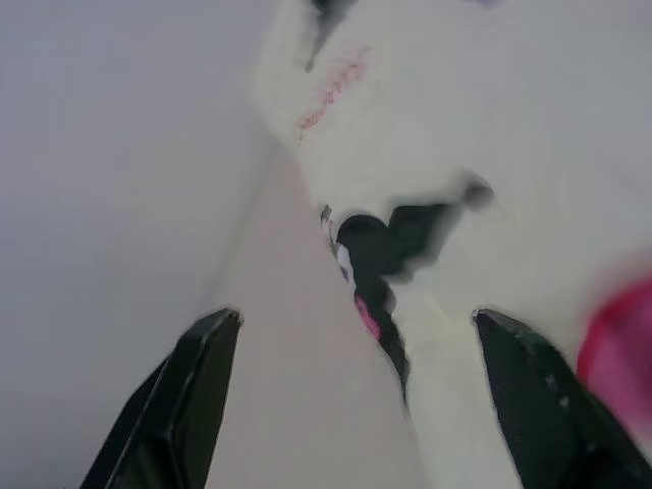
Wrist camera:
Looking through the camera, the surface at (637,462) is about 6.3 centimeters away.
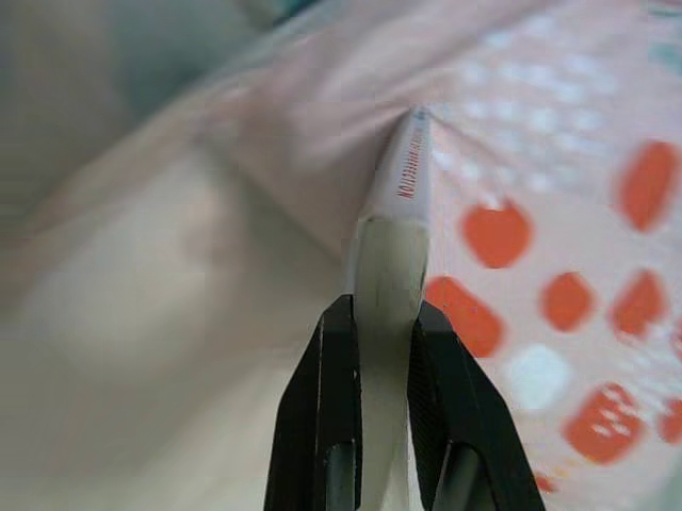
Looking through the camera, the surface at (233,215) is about 24.4 centimeters away.
